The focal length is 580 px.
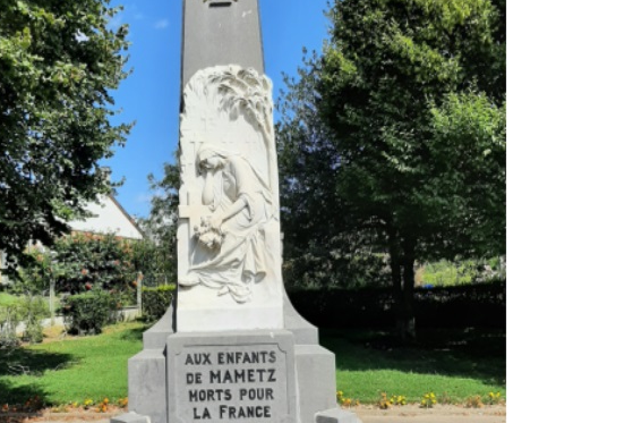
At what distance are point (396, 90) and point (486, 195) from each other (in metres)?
3.28

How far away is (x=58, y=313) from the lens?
780 inches

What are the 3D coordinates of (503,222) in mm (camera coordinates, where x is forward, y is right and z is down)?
(12552, 3781, 255)

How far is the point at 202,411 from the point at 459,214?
29.4ft

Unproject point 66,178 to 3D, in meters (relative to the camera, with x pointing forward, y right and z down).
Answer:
(12.08, -5.36, -0.73)

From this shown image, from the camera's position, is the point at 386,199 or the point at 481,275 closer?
the point at 386,199

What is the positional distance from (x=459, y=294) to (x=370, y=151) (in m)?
7.13

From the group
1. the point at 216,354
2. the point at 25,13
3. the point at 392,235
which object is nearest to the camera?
the point at 216,354

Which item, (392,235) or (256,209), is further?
(392,235)

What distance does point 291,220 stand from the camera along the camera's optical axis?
18.1 metres

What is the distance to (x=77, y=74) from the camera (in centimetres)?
934

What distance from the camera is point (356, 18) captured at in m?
14.8

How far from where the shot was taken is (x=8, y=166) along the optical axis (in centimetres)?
973

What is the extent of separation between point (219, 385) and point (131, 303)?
19399 millimetres

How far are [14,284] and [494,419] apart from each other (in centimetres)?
1084

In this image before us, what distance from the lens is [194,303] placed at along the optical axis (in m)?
5.17

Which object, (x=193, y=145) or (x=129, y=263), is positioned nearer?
(x=193, y=145)

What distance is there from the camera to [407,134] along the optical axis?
13830mm

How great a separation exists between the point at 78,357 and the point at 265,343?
12142mm

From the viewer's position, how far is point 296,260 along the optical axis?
1849 cm

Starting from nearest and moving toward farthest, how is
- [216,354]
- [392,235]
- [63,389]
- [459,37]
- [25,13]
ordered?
[216,354] → [25,13] → [63,389] → [459,37] → [392,235]

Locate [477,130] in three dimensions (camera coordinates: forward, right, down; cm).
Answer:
(1217, 313, -156)

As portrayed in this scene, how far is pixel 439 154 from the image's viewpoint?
1283cm
